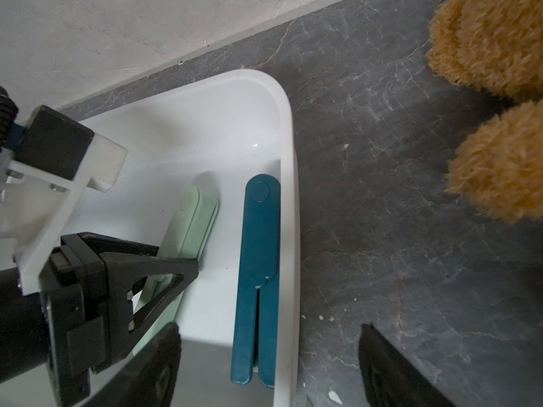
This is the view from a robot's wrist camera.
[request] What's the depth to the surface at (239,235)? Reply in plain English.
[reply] The estimated depth of the surface at (239,235) from the camera is 20.9 cm.
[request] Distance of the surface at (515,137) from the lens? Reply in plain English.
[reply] The picture puts the surface at (515,137) at a depth of 9.5 cm.
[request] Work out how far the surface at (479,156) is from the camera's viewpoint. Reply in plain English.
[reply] The z-distance from the camera to the surface at (479,156) is 10.2 cm.
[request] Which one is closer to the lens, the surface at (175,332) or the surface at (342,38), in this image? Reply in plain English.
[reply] For the surface at (175,332) versus the surface at (342,38), closer to the camera is the surface at (175,332).
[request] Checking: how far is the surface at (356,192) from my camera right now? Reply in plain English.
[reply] The distance between the lens and the surface at (356,192) is 18.6 cm.
